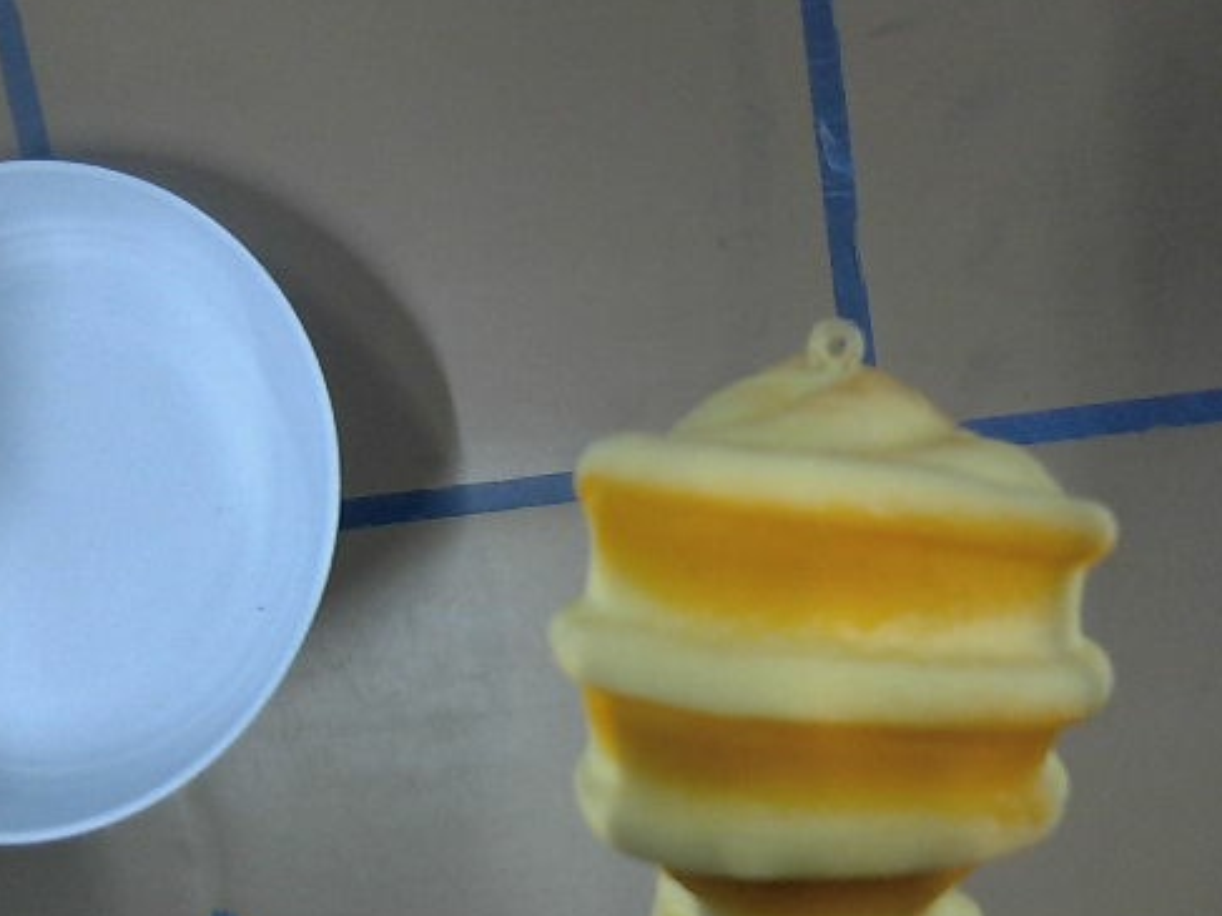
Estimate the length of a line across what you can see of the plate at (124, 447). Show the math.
Real size: about 19.5 cm
Opposite edges: (124, 174), (124, 816)
Size in pixels = 816 - 174 = 642 px
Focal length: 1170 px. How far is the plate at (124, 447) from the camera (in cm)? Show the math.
Depth = focal length * real size / size in pixels = 1170 * 19.5 / 642 = 35.5 cm
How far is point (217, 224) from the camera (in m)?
0.333
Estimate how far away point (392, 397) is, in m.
0.369
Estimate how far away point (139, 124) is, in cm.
35.5
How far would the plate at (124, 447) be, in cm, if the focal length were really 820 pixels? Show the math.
Depth = focal length * real size / size in pixels = 820 * 19.5 / 642 = 24.9 cm
